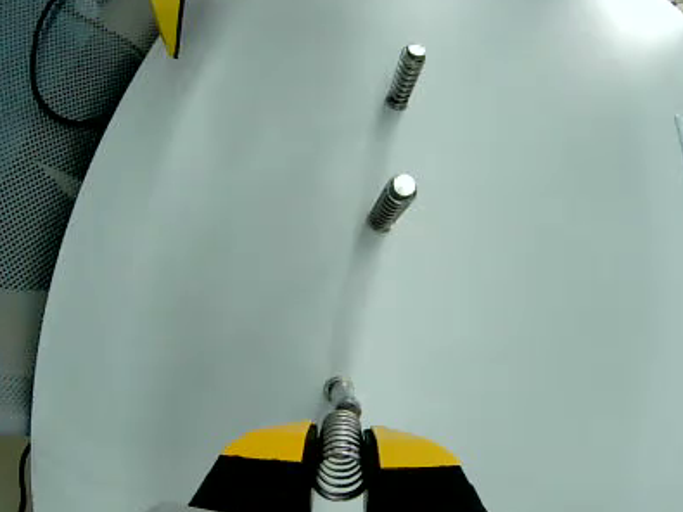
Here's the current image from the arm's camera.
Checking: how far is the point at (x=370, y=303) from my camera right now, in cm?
~21.9 cm.

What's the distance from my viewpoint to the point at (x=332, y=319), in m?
~0.215 m.

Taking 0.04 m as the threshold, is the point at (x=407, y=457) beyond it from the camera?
Yes.

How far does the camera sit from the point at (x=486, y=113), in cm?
~25.5 cm.

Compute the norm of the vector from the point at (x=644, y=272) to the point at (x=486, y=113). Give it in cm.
~20.1 cm.

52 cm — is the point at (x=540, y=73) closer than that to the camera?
Yes.

